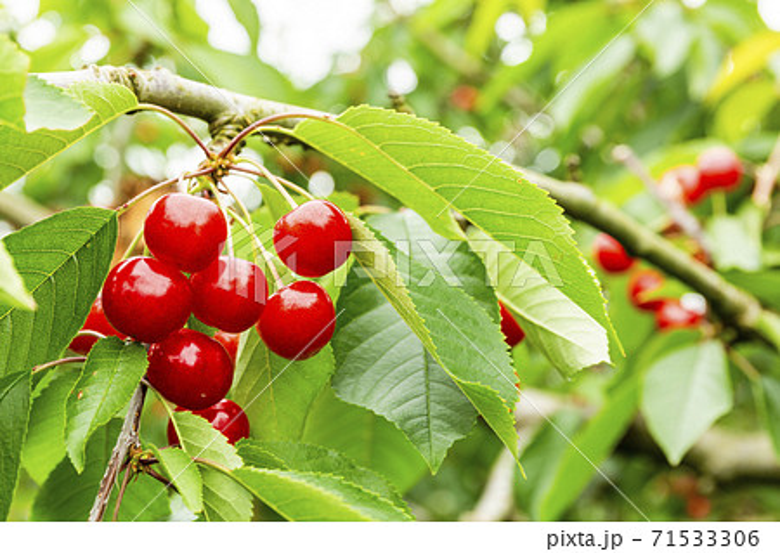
What distance is the green leaf at x=461, y=189 from the camera at?
around 0.280 m
From the camera, how far is the green foliage at x=103, y=390?
around 0.255 m
The red cherry at x=146, y=299 — depth?
around 0.262 m
What's the depth to the twig at x=120, y=453?
around 0.263 m
